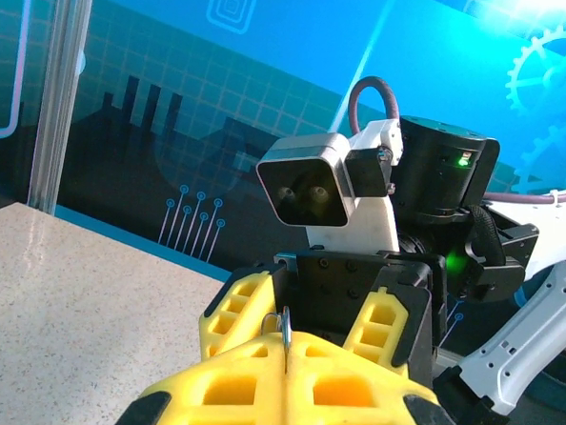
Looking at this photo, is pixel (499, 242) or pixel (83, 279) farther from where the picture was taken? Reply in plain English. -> In this photo, of pixel (499, 242) and pixel (83, 279), the more distant one is pixel (83, 279).
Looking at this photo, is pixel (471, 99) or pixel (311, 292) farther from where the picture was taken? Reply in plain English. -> In this photo, of pixel (471, 99) and pixel (311, 292), the more distant one is pixel (471, 99).
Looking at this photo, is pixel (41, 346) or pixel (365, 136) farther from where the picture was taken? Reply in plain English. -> In this photo, of pixel (41, 346) and pixel (365, 136), the more distant one is pixel (41, 346).
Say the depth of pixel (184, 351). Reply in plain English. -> Pixel (184, 351) is at a depth of 20.9 inches.
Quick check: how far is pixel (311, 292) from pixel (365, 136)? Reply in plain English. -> Between pixel (311, 292) and pixel (365, 136), the distance is 3.5 inches.
